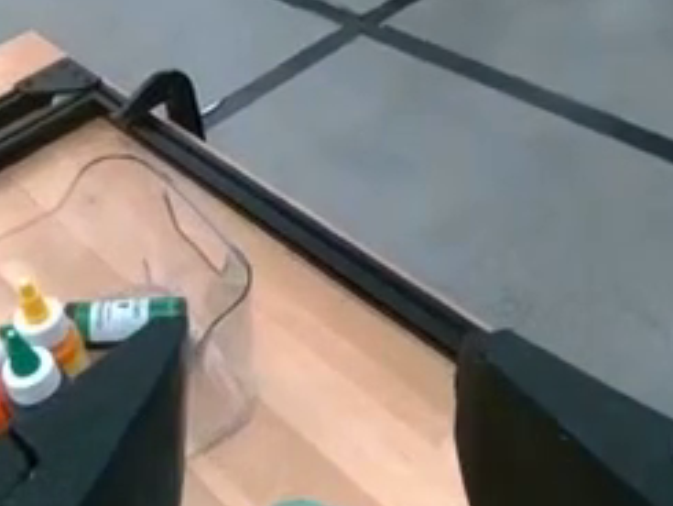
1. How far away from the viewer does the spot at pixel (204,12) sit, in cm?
263.3cm
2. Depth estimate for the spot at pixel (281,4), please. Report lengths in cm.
263.7cm
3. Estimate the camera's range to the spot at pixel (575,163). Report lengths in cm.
202.9cm
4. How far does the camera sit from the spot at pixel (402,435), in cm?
52.5cm
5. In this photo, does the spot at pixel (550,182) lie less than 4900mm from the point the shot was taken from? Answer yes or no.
yes
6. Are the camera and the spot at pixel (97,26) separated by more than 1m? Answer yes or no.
yes
